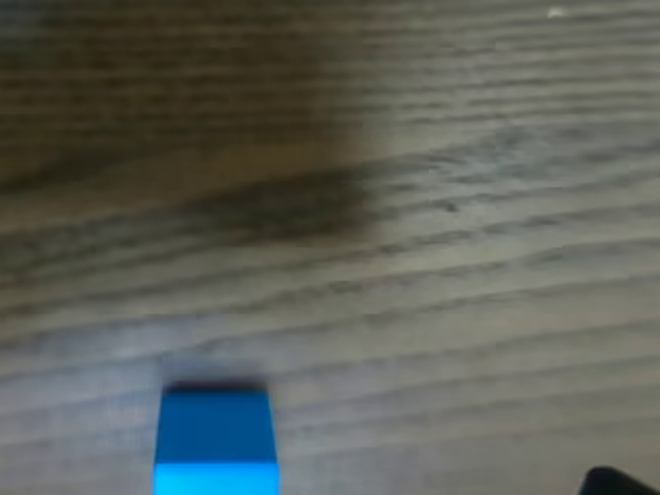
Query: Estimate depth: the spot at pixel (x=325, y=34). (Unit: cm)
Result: around 13.1 centimeters
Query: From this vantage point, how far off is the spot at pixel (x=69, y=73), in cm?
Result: around 12.5 centimeters
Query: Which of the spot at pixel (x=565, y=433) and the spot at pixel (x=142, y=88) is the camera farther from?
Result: the spot at pixel (x=565, y=433)
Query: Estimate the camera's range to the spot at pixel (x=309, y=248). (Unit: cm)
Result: around 14.7 centimeters
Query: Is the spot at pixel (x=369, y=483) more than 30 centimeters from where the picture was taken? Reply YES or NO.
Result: NO
